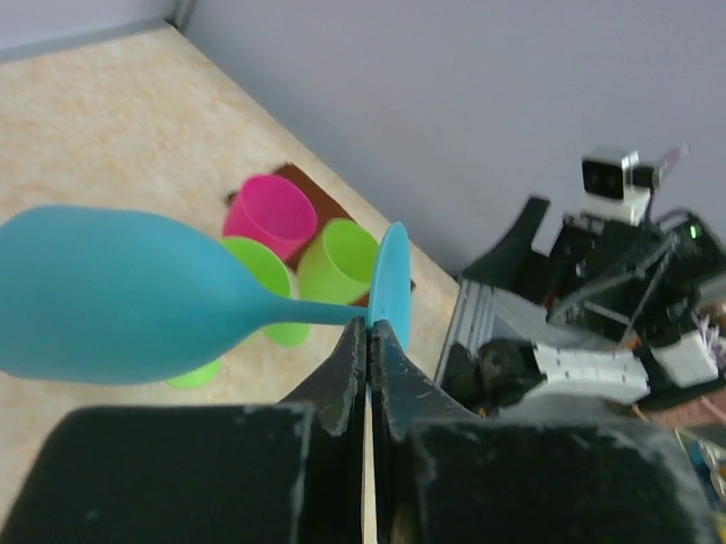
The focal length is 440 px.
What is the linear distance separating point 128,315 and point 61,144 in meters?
0.476

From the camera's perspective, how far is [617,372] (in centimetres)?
62.6

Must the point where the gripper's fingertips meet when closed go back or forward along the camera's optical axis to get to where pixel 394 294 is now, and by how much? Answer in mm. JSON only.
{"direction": "forward", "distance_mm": 26}

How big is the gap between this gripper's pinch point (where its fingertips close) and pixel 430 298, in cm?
65.3

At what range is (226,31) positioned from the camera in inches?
30.95

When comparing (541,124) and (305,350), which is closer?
(305,350)

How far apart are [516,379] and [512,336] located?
1.072 feet

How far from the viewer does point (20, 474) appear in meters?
0.348

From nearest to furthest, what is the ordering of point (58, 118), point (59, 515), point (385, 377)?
1. point (59, 515)
2. point (385, 377)
3. point (58, 118)

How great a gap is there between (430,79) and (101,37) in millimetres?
505

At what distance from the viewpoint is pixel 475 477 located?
3.1 centimetres

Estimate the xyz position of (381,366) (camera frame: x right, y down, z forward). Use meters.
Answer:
(0.003, 0.021, 0.101)

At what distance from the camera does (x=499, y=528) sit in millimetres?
29

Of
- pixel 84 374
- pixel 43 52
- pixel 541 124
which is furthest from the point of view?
pixel 541 124

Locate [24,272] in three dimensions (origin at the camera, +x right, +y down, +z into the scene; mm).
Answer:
(-133, 0, 170)

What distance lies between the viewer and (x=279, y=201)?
476mm

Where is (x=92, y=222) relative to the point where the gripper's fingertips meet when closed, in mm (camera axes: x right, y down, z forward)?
(-113, -39, 29)

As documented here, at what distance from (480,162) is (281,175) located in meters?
0.343

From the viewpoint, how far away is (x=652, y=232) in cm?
35.4

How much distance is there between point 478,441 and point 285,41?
85.2cm

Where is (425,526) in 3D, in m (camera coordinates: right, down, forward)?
(0.004, 0.017, 0.030)

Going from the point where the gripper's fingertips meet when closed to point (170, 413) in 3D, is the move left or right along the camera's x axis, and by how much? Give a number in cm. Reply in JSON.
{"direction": "left", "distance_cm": 1.6}

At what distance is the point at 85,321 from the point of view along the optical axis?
0.538 feet

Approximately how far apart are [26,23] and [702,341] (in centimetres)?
90.1

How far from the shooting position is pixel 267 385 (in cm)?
51.4

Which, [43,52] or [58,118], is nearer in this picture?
[58,118]

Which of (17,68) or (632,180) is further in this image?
(17,68)
